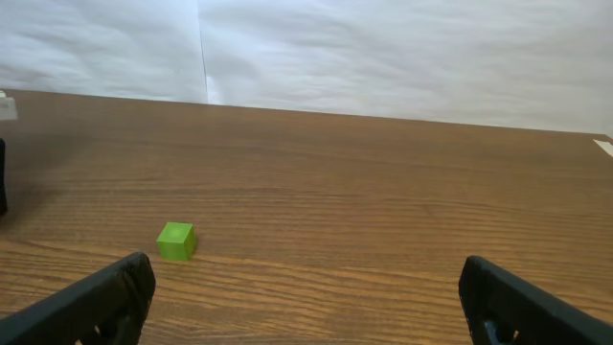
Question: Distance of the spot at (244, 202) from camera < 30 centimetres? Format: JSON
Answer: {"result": false}

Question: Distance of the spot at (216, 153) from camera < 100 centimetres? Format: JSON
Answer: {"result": true}

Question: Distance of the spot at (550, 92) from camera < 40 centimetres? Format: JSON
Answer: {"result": false}

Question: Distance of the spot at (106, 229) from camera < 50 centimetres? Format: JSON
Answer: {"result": true}

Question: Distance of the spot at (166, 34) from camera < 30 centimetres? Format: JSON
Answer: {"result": false}

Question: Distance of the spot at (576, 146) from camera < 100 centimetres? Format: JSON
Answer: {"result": true}

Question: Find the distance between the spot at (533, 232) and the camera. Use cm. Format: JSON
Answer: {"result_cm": 37.1}

